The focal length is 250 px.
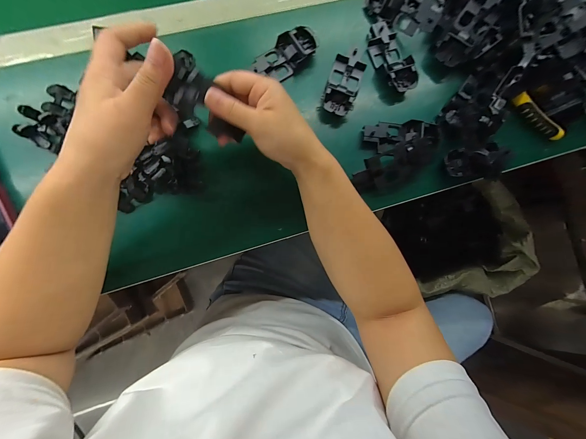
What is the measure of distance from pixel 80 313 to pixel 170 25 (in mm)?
360

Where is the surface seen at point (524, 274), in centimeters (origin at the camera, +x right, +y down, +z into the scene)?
(51.8, 12.2, 56.0)

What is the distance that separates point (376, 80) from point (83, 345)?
905 mm

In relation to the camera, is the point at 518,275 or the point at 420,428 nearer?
the point at 420,428

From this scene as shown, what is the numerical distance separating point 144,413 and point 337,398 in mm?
159

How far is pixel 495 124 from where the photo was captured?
33.6cm

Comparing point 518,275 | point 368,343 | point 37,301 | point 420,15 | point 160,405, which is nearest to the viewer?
point 160,405

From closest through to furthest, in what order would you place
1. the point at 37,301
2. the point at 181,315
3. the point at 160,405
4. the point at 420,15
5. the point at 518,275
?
1. the point at 160,405
2. the point at 37,301
3. the point at 420,15
4. the point at 518,275
5. the point at 181,315

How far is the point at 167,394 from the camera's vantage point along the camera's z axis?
206 mm

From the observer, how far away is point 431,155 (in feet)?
1.050

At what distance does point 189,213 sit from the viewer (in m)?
0.322

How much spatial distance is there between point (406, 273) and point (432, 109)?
231 mm

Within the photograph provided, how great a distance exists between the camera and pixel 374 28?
1.110ft

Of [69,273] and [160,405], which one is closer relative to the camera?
[160,405]

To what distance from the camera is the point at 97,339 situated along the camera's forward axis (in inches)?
26.25

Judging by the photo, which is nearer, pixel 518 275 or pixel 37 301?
pixel 37 301

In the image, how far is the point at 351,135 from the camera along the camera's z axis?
338mm

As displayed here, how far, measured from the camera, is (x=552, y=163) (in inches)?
28.35

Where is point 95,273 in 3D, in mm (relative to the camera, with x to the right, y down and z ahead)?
(-200, 55, 254)

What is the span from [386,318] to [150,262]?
0.284 metres

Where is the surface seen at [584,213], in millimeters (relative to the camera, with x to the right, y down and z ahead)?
(662, -15, 569)

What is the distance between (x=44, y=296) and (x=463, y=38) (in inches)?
21.65

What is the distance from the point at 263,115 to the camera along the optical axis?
0.765 ft
